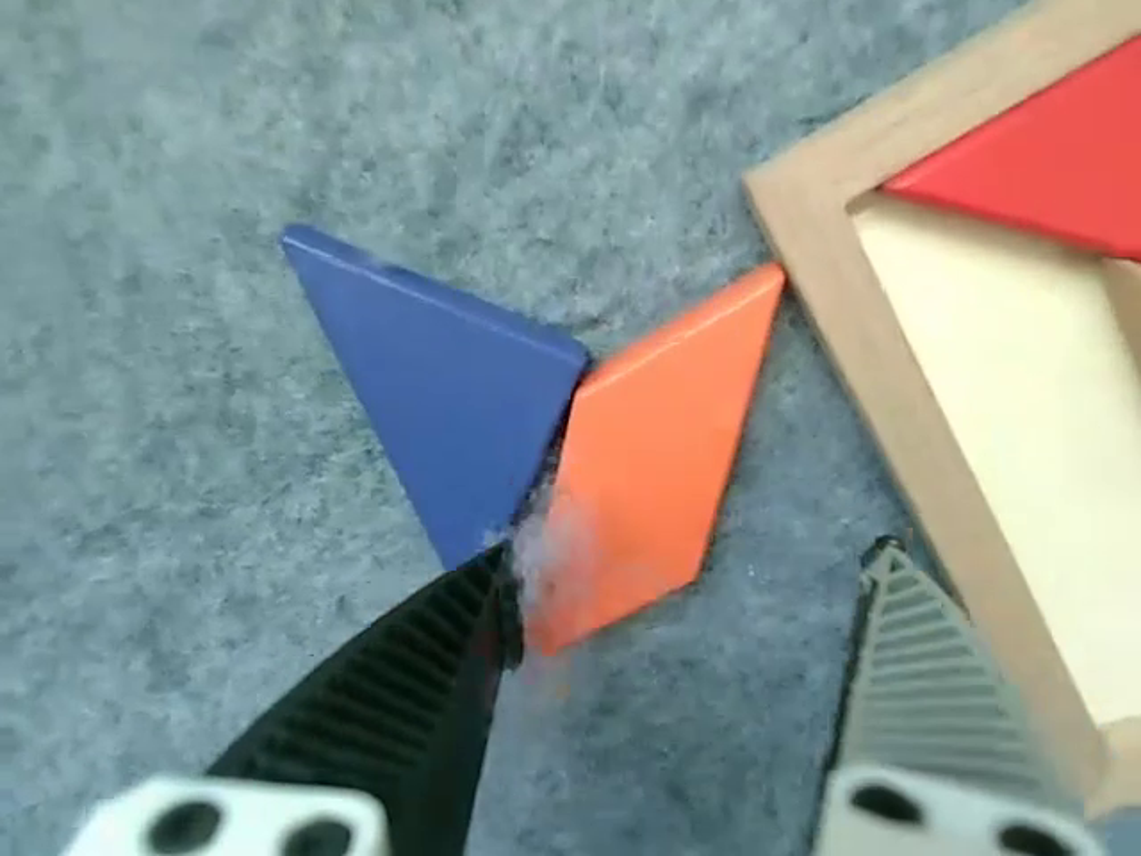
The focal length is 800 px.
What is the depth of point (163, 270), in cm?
12.4
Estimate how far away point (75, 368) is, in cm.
12.9
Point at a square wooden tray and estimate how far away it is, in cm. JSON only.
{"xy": [992, 378], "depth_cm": 11.9}
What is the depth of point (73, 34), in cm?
11.5
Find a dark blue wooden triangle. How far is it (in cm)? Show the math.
Position in the image: (466, 384)
Endpoints: (362, 402), (524, 319)
Span in pixels = sqrt((524 - 362)**2 + (402 - 319)**2) = 182 px
Physical span ~ 2.7 cm
Distance = focal length * physical span / span in pixels = 800 * 2.7 / 182 = 11.9 cm
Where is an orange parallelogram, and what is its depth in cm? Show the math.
Position in the image: (660, 414)
Endpoints: (567, 432), (727, 477)
Span in pixels = sqrt((727 - 567)**2 + (477 - 432)**2) = 166 px
Physical span ~ 2.5 cm
Distance = focal length * physical span / span in pixels = 800 * 2.5 / 166 = 12.0 cm
